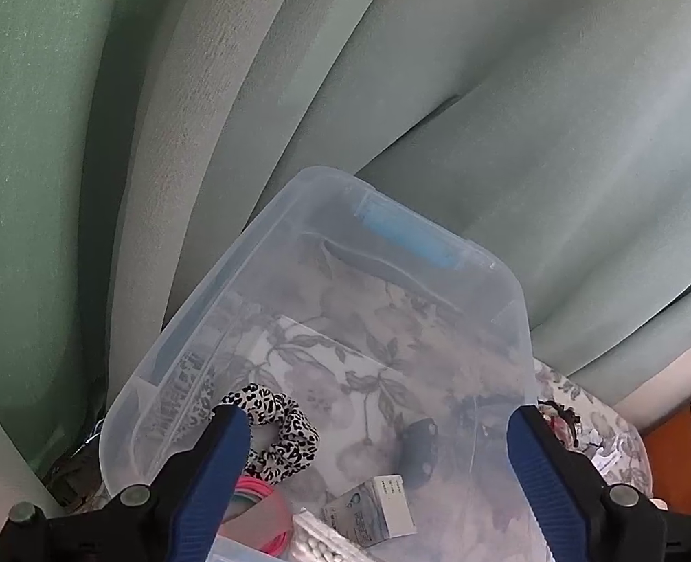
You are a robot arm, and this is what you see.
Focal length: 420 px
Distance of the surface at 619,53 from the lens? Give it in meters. Looks like 0.266 meters.
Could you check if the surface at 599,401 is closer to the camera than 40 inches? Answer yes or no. Yes
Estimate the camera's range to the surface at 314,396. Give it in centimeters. That's 38.2 centimeters.
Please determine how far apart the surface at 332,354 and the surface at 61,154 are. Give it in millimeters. 314 millimeters or so.
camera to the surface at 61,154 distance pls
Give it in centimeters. 20.8 centimeters.
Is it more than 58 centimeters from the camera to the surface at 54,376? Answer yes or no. No
